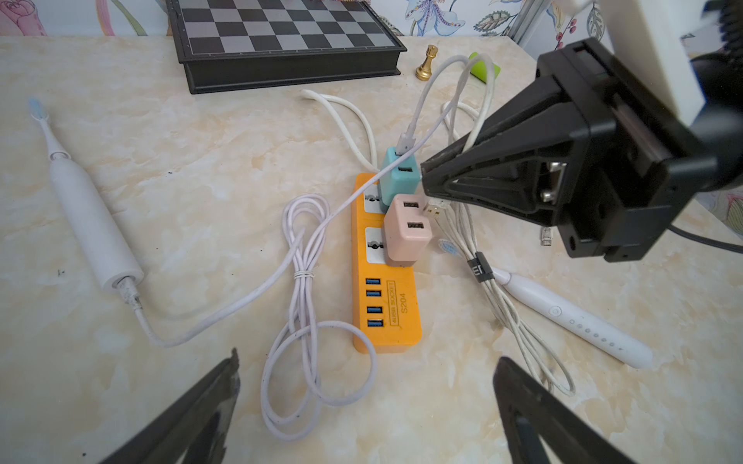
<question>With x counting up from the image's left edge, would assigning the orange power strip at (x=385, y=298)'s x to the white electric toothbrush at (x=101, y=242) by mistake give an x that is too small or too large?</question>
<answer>too large</answer>
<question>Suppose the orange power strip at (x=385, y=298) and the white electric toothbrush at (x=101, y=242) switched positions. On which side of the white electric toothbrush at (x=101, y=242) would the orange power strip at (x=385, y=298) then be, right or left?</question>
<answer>left</answer>
